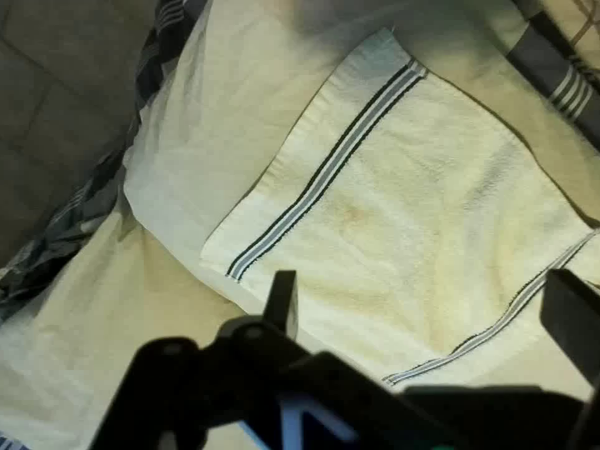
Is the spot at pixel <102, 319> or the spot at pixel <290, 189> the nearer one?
spot at pixel <290, 189>
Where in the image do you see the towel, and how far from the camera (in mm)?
<409, 181>, 377mm
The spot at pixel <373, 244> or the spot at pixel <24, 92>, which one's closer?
spot at pixel <373, 244>
